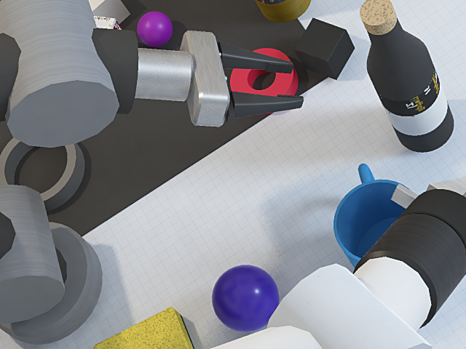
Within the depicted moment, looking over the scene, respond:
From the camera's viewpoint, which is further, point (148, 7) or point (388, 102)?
point (148, 7)

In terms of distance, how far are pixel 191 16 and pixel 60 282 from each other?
0.374 meters

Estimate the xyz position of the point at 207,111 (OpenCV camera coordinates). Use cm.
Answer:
(-2.3, -5.5, 118.4)

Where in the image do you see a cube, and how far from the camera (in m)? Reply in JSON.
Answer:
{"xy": [325, 48], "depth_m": 1.416}

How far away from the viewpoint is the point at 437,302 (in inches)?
36.17

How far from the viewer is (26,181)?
1.515 meters

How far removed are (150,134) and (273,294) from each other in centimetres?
26.9

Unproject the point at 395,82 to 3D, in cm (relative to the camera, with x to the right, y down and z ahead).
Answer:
(15.0, -8.5, 125.5)

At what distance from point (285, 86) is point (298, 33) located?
0.077m

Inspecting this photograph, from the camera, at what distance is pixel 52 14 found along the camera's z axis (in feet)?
3.795

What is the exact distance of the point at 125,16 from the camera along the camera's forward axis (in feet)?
5.129

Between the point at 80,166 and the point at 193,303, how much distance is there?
0.213m

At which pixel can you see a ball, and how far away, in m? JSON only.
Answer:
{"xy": [245, 298], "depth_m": 1.304}

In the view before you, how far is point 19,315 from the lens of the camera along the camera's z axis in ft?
4.483

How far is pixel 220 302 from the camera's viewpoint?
1.314 m

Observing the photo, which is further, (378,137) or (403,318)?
(378,137)

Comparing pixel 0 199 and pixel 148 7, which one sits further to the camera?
pixel 148 7

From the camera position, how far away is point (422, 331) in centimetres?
130.2

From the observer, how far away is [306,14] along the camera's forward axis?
1.494 metres
